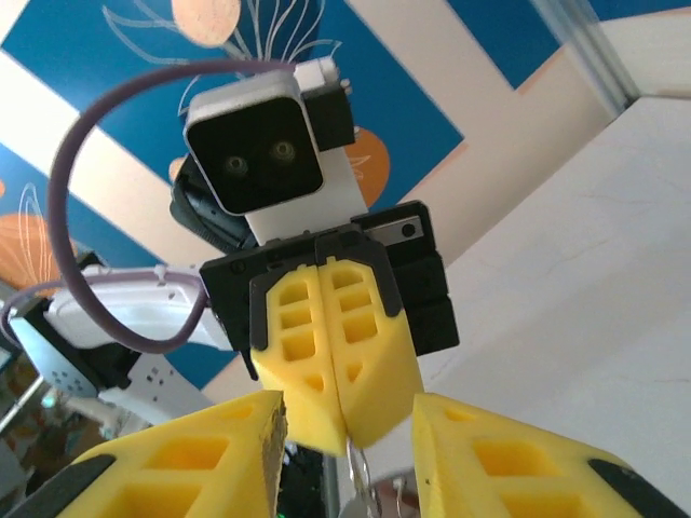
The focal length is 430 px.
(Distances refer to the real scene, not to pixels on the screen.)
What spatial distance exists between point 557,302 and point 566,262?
65 millimetres

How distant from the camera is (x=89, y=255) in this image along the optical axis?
410mm

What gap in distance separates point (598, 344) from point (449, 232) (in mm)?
386

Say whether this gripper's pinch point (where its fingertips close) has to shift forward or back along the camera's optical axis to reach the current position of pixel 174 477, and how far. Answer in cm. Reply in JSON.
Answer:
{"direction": "back", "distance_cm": 3.5}

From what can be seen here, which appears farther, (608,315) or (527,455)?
(608,315)

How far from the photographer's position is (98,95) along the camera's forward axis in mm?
661

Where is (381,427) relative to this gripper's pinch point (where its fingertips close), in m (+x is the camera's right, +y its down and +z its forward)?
(0.009, 0.014, 0.025)

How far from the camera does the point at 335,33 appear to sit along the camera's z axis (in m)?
0.652

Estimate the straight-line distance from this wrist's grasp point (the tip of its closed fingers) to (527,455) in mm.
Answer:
38

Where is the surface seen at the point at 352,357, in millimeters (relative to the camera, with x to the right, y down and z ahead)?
(3, 28, 122)

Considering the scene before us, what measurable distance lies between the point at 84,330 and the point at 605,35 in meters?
0.806

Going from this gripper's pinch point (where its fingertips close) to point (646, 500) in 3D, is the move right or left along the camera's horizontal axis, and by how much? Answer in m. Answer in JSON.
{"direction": "right", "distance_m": 0.038}

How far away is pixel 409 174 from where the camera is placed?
2.449 ft

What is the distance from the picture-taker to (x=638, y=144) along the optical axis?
0.595 metres

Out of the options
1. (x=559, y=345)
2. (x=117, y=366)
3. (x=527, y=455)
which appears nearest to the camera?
(x=527, y=455)

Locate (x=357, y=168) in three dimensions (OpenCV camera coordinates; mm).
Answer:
(25, -156, 735)

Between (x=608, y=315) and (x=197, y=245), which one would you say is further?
(x=197, y=245)

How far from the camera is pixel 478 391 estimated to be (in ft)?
1.700

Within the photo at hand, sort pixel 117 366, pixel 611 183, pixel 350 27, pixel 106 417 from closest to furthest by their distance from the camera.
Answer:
pixel 117 366, pixel 611 183, pixel 350 27, pixel 106 417

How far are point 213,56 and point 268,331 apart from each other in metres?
0.641

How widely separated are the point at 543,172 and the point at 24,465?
3.478 m

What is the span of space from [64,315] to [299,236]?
0.298 meters

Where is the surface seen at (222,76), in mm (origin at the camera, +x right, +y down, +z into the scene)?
(-189, -287, 663)

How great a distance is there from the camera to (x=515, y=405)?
468 mm

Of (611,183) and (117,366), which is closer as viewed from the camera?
(117,366)

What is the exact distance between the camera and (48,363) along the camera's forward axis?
15.54 inches

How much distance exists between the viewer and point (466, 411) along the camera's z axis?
0.080 m
